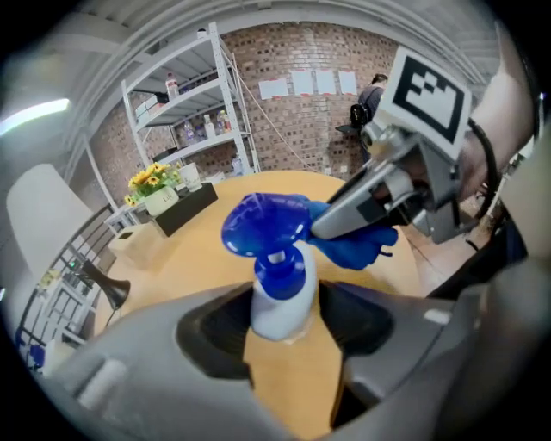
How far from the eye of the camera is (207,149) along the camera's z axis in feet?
4.377

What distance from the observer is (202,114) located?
1.094 meters

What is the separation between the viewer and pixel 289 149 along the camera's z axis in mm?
1423

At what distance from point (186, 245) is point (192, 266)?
0.095 m

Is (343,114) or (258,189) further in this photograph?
(343,114)

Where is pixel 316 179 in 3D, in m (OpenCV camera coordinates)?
(0.137, -0.156, 0.500)

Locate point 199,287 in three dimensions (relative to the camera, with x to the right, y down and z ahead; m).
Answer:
(-0.153, 0.128, 0.200)

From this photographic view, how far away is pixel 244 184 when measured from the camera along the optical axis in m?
0.596

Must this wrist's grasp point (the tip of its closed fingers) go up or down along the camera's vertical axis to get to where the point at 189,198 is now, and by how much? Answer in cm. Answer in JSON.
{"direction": "up", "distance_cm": 12.4}

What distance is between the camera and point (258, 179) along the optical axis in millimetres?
617

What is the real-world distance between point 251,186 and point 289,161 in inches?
44.19

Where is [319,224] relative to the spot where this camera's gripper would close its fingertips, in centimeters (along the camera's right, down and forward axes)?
(3.0, -4.7, 1.6)

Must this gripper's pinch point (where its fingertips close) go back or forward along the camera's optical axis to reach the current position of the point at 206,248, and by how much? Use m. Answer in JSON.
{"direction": "forward", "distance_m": 0.172}

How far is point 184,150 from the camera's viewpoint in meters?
0.813

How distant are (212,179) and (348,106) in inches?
67.29

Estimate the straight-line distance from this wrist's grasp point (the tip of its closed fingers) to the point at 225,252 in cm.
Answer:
20.1

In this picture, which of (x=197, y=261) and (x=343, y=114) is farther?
(x=343, y=114)

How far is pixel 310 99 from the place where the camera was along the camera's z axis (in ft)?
3.623

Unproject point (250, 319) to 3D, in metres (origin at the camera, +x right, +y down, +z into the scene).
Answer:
(-0.024, 0.076, 0.081)

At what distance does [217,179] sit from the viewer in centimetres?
111.9

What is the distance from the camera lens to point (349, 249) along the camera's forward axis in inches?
4.78

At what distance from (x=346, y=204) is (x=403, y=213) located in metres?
0.066

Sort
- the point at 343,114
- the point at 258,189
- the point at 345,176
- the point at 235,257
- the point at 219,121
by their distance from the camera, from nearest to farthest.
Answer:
the point at 235,257, the point at 258,189, the point at 219,121, the point at 343,114, the point at 345,176

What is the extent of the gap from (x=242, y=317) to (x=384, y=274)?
215 millimetres

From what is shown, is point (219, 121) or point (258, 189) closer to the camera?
point (258, 189)

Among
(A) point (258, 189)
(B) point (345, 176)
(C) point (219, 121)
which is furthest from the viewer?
(B) point (345, 176)

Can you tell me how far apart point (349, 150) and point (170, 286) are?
1953 mm
